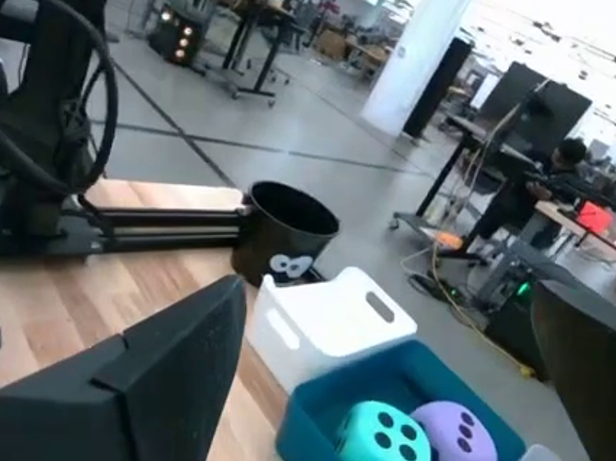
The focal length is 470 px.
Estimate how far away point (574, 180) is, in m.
3.516
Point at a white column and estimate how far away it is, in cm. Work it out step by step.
Position in the image: (431, 26)
Endpoints: (403, 32), (442, 54)
Span in the image = sqrt((442 - 403)^2 + (54 - 32)^2) = 45 px
Actual span: about 52.8 cm
Depth = focal length * actual span / span in the image = 470 * 52.8 / 45 = 551.5 cm
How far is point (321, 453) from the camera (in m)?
0.417
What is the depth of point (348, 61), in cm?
644.5
